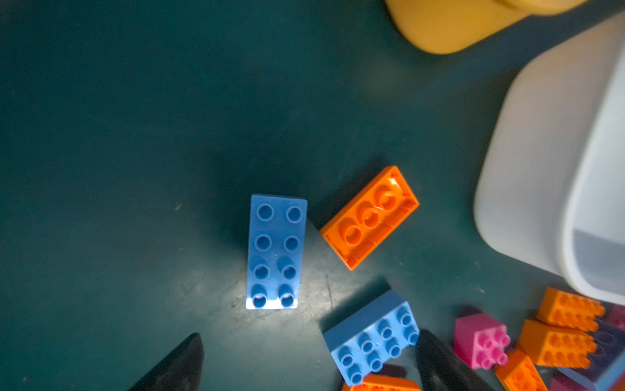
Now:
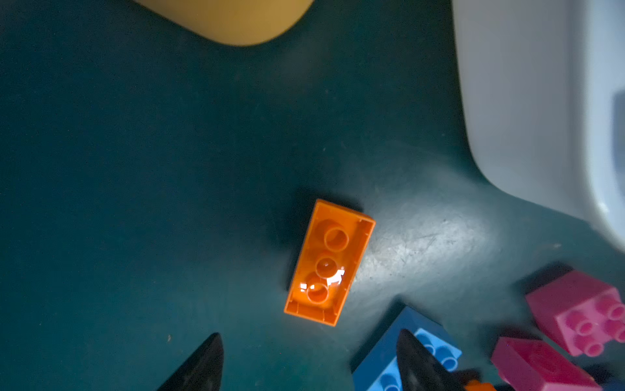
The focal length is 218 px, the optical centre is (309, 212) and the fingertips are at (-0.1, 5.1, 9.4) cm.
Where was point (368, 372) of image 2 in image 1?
[346, 330]
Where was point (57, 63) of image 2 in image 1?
out of view
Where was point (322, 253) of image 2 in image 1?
[372, 207]
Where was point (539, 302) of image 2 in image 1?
[464, 324]
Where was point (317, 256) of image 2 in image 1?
[367, 208]
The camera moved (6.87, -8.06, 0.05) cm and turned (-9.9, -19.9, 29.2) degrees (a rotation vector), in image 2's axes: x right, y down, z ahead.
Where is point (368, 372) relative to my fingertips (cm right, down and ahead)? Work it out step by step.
Same point in image 1: (346, 330)
Lens distortion: small
Corrected for the turn = (346, 330) rotated by (9.9, 19.9, -29.2) degrees = (476, 246)
Disparity in y = 246 - 372 = -126 px
Pixels from centre = 246 - 212 = 34 px
Depth = (focal length * move down - pixels from centre * move ahead) / disparity = (218 * (-8.06) - 34 * 0.05) / (-126) = (-1757.08 - 1.7) / (-126) = -1758.78 / (-126) = 14.0 cm
Right of the camera: about 3.8 cm
Down from the camera: about 9.5 cm
Offset = (right, down, depth) - fingertips = (3.8, 9.5, 14.0) - (-0.1, 5.1, 9.4) = (3.9, 4.4, 4.6) cm
Between the fingers? no
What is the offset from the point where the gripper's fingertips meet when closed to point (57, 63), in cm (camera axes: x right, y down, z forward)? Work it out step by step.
Same point in image 1: out of view, so can't triangulate
Estimated depth: about 10.5 cm
Right of the camera: about -12.0 cm
Down from the camera: about -6.8 cm
Offset = (right, down, depth) - fingertips = (-12.0, -6.8, 10.5) - (-0.1, 5.1, 9.4) = (-11.9, -11.9, 1.1) cm
Between the fingers? no
